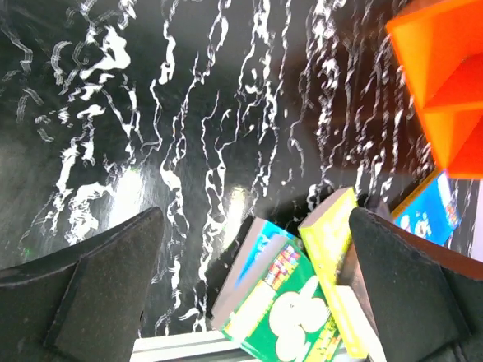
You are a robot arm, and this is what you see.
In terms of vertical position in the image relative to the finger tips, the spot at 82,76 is further up.
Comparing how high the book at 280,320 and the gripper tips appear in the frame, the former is lower.
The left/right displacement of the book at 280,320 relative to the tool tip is 2.4 cm to the right.
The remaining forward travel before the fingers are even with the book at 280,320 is 2.9 cm.
